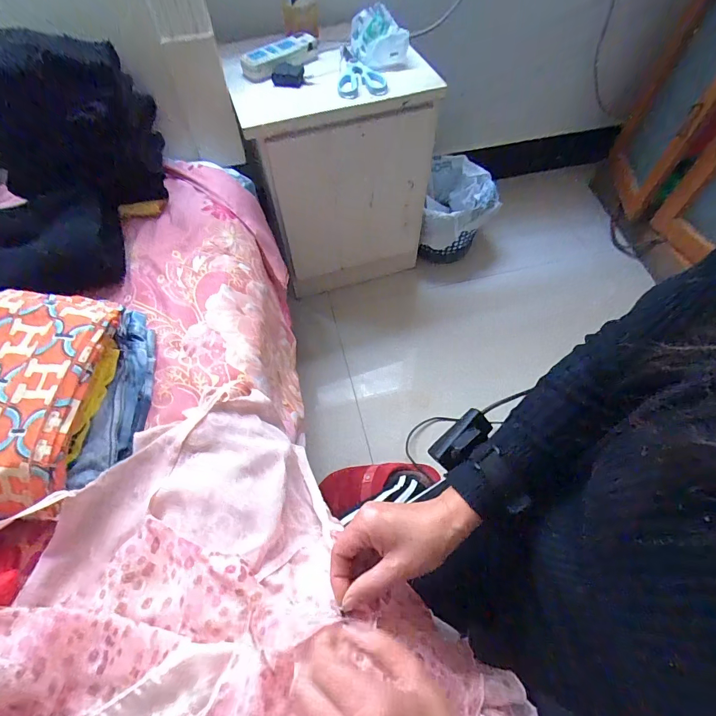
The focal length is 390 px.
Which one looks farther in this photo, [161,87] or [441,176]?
[441,176]

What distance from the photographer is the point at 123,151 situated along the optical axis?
0.654m

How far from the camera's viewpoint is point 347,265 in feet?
3.564

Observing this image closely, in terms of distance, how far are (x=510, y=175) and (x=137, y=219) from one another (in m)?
1.281

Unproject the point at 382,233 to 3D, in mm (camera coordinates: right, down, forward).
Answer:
(64, -326, 1023)

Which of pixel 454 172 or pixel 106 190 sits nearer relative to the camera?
pixel 106 190

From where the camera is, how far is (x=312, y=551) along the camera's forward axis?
1.535 ft

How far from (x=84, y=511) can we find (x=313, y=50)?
88.8 cm

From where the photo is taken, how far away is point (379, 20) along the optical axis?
2.392 feet

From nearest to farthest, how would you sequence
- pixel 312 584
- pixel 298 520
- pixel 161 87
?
pixel 312 584 → pixel 298 520 → pixel 161 87

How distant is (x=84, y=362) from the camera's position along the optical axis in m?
0.438

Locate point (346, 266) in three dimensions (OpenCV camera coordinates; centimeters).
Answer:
(-3.2, -25.4, 108.7)

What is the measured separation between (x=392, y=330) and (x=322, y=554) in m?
0.840

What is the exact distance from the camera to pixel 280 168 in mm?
812

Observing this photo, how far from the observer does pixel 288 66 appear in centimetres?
73.7

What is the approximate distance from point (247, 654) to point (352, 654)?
0.486ft

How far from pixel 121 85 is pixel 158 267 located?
306 mm

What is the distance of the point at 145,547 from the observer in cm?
41.1

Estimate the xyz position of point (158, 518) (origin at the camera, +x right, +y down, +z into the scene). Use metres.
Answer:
(-0.218, 0.175, 0.426)

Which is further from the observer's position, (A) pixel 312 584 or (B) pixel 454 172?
(B) pixel 454 172

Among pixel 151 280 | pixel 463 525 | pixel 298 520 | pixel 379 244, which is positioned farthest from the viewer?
pixel 379 244

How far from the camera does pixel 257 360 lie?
0.575 meters

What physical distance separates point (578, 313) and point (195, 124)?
1.134 metres
